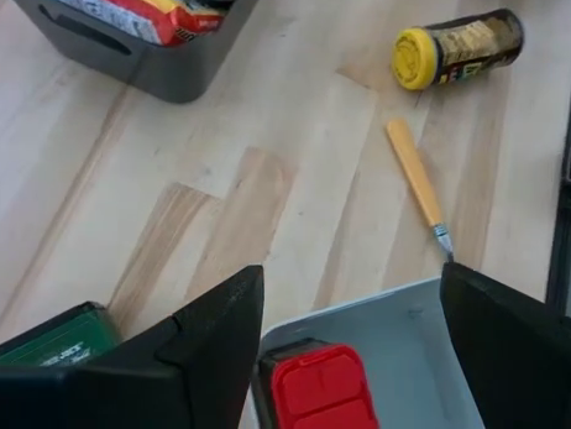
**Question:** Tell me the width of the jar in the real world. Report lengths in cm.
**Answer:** 4.8 cm

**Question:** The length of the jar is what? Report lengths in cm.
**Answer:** 11.6 cm

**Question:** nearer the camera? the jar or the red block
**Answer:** the red block

